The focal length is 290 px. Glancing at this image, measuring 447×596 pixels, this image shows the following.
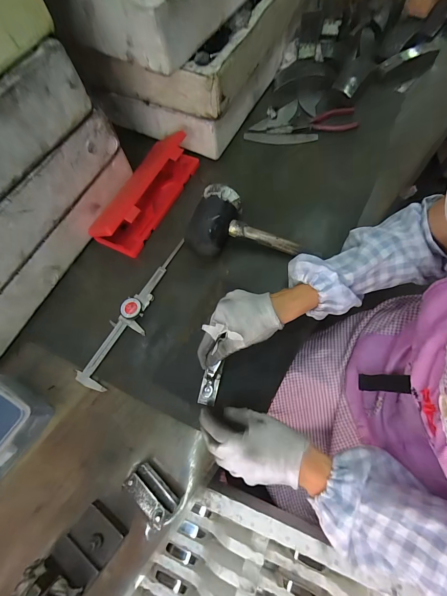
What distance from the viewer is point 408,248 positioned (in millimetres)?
365

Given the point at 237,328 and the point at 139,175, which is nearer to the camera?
the point at 237,328

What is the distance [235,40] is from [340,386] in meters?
0.598

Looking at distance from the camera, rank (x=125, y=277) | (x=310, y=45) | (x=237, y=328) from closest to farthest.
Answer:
(x=237, y=328), (x=125, y=277), (x=310, y=45)

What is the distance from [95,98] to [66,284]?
410mm

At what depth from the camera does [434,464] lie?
34.4cm

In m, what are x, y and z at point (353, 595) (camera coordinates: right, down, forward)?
(0.178, 0.408, 0.392)

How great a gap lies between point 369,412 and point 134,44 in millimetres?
635

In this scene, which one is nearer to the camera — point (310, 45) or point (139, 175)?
point (139, 175)

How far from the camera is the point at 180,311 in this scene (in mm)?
491

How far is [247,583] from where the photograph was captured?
400 mm

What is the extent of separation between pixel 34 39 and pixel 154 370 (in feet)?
1.519

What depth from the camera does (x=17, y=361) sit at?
0.499m

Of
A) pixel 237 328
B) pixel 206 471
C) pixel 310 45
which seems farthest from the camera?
pixel 310 45

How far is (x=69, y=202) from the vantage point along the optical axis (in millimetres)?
476

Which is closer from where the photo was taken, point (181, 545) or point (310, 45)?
point (181, 545)

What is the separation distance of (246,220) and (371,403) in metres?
0.400

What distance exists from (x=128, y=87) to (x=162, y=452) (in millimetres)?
649

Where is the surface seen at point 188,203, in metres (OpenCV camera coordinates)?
(-0.070, -0.192, 0.583)

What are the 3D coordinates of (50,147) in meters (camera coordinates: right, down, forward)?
(-0.244, -0.212, 0.403)

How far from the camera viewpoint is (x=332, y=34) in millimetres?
681

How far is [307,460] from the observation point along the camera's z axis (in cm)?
32.2

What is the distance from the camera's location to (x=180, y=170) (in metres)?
0.599
